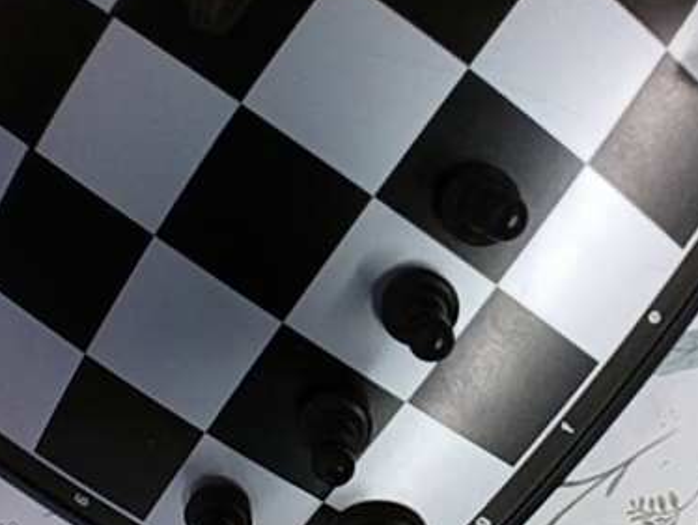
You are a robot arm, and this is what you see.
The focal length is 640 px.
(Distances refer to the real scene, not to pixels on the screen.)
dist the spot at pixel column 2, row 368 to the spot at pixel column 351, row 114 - 3.8 in
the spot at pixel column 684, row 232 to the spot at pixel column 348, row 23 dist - 3.3 in
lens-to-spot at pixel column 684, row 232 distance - 5.0 in
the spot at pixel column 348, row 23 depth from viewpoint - 4.6 in
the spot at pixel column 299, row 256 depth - 5.0 in
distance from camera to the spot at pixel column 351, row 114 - 4.7 in
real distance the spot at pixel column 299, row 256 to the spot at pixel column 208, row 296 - 0.8 in
